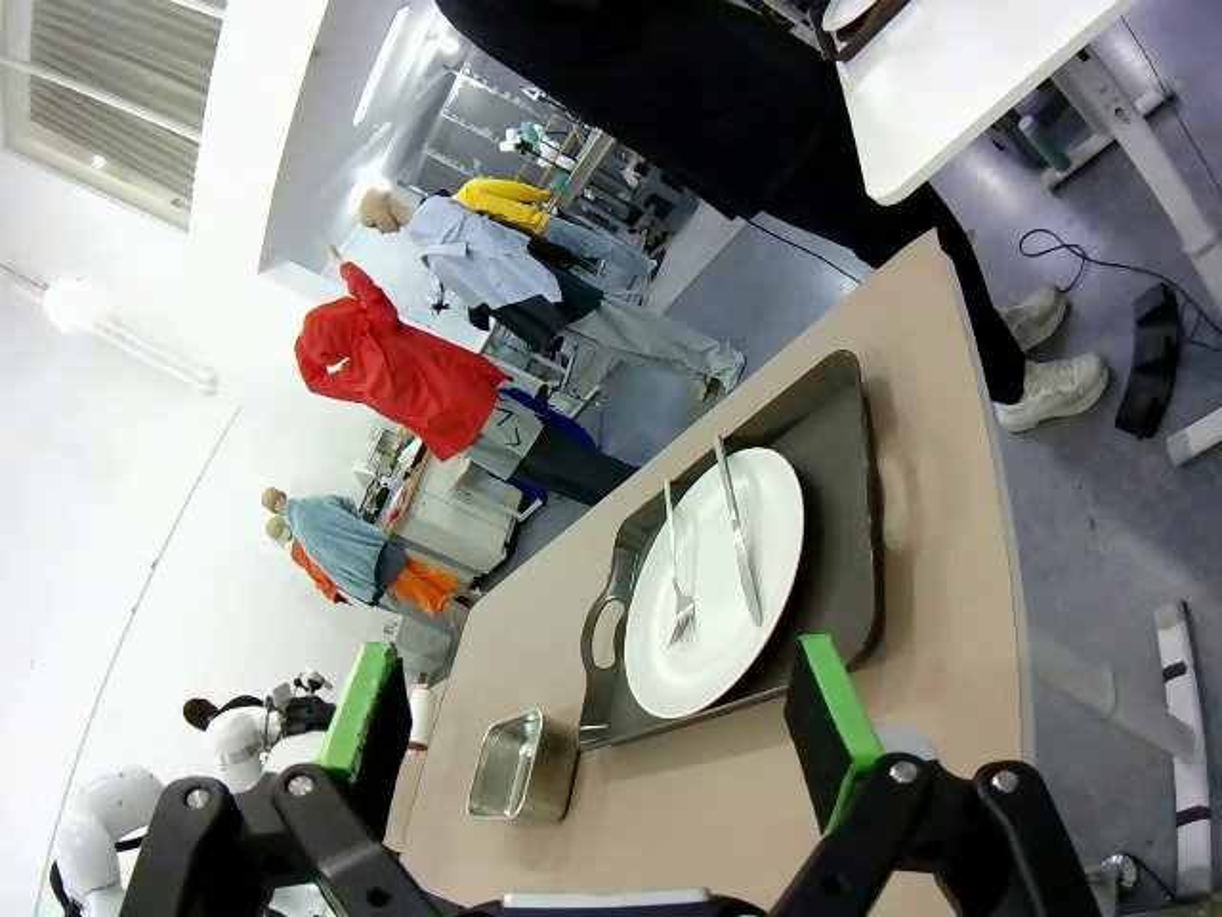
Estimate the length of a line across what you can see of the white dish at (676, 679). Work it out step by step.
Physical size ≈ 25.4 cm
Opposite edges: (665, 717), (762, 450)
Size in pixels = √((762 - 665)² + (717 - 450)²) = 284 px
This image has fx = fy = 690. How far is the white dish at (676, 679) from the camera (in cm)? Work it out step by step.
Depth = focal length · physical size / size in pixels = 690 · 25.4 / 284 = 61.7 cm
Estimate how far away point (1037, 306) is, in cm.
139.3
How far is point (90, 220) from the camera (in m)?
3.759
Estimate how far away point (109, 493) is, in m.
3.967
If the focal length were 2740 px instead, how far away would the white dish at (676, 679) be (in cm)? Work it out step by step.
Depth = focal length · physical size / size in pixels = 2740 · 25.4 / 284 = 245.1 cm
